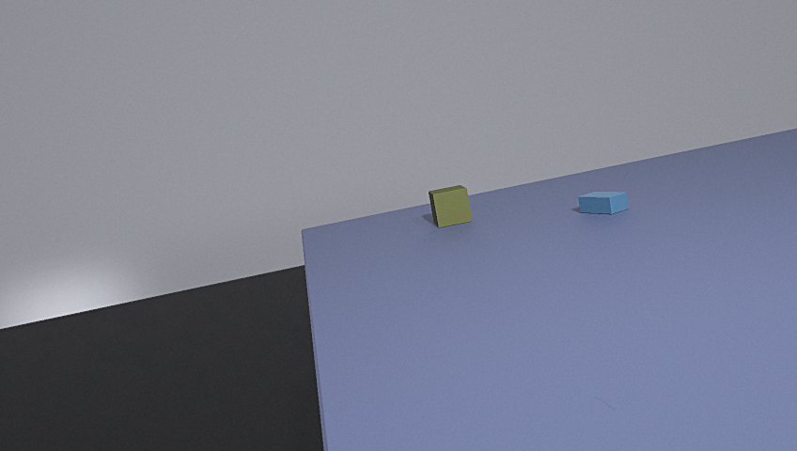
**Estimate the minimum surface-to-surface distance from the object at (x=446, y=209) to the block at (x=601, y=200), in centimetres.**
12

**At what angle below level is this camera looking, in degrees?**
9

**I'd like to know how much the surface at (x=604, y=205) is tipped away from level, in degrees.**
90

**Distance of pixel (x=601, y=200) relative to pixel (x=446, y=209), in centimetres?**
16

